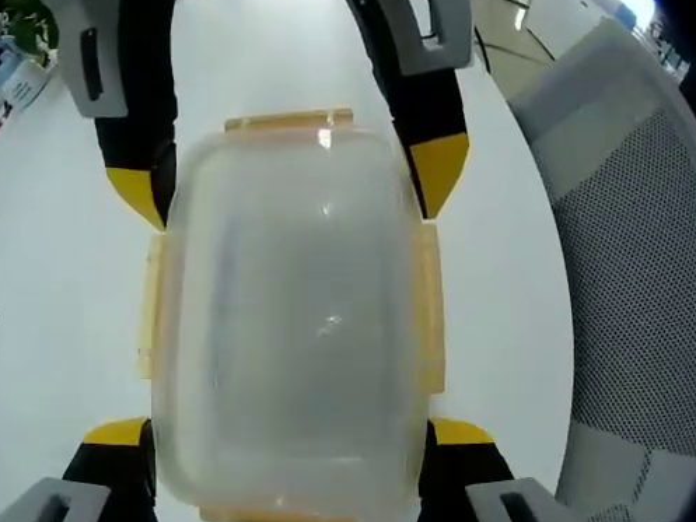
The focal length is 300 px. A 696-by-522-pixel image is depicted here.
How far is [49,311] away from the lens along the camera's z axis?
170 millimetres

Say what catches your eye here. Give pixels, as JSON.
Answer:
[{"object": "mesh chair", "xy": [644, 267]}, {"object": "clear plastic food container", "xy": [291, 316]}, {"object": "white worktop", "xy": [28, 295]}]

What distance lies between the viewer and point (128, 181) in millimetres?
84

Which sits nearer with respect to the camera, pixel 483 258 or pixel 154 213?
pixel 154 213

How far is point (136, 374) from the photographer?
0.158 metres

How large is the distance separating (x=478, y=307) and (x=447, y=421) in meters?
0.101

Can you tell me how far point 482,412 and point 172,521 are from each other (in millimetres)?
234

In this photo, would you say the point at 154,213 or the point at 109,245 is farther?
the point at 109,245

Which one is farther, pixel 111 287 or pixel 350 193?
pixel 111 287

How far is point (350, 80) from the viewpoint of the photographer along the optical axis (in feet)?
0.773

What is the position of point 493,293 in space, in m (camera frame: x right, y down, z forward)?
(0.097, 0.019, 0.179)

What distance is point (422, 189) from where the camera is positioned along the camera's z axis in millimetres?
100

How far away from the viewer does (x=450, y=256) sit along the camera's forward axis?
0.610 ft

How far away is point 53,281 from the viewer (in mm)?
178

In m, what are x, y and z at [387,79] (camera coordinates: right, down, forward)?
(0.012, -0.049, 0.069)

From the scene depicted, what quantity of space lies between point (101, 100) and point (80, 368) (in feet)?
0.734

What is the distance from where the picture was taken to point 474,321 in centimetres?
17.4

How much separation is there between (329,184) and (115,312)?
0.605ft
